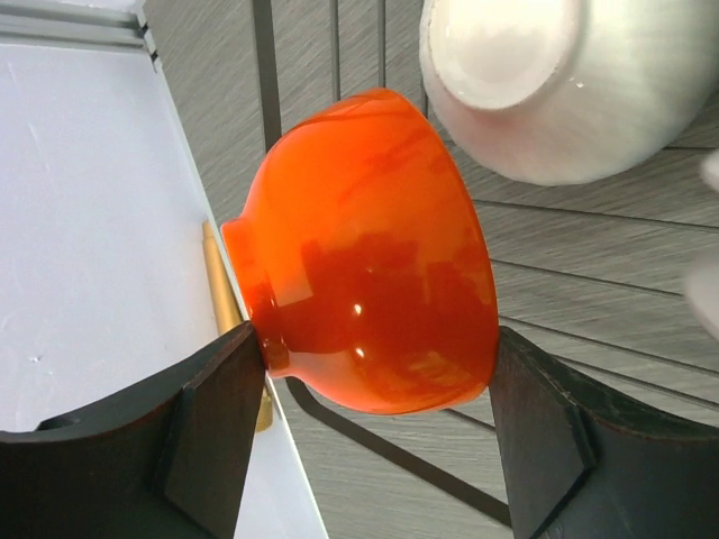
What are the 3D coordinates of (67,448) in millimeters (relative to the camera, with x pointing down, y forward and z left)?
(21, 57, 34)

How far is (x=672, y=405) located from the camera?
0.754 feet

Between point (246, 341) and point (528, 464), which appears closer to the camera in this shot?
point (528, 464)

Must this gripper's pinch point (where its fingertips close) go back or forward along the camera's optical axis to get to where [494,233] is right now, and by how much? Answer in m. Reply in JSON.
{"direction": "forward", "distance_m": 0.123}

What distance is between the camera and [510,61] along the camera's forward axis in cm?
15.4

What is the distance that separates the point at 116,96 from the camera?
1.699 ft

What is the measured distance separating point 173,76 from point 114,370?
0.927 feet

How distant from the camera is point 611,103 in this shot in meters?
0.143

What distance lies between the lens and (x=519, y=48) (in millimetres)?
151

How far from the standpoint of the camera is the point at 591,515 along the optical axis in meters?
0.071

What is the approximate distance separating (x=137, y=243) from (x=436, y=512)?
382 millimetres

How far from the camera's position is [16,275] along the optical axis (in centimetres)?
42.9

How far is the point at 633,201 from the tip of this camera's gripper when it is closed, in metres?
0.150

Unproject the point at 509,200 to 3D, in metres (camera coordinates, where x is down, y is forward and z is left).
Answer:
(-0.038, 0.261, -0.082)

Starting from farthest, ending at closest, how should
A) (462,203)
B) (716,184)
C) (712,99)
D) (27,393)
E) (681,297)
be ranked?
1. (27,393)
2. (681,297)
3. (712,99)
4. (462,203)
5. (716,184)

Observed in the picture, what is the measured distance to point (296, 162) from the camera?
0.442 feet

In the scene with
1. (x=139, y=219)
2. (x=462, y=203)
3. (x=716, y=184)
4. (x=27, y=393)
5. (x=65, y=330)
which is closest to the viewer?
(x=716, y=184)

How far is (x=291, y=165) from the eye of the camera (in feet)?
0.443

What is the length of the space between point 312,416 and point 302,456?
0.199 feet

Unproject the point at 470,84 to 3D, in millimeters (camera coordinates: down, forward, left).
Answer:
(-64, 165, -38)

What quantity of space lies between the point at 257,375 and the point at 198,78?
37.7cm

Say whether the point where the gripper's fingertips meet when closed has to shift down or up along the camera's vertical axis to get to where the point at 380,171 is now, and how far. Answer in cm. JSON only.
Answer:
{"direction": "up", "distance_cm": 4.4}

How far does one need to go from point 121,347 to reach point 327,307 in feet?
1.375

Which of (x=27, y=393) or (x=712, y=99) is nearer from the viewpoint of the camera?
(x=712, y=99)

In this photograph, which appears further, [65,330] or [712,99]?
[65,330]

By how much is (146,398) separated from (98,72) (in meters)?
0.531

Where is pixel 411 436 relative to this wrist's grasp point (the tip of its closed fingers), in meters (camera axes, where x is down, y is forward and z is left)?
(0.107, 0.214, -0.035)
